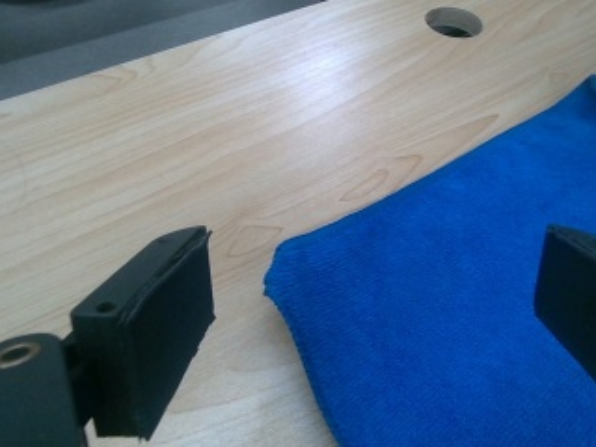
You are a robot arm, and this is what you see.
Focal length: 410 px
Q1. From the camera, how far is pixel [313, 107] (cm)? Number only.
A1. 27.3

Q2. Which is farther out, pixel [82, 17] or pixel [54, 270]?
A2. pixel [82, 17]

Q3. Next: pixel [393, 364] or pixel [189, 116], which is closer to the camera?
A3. pixel [393, 364]

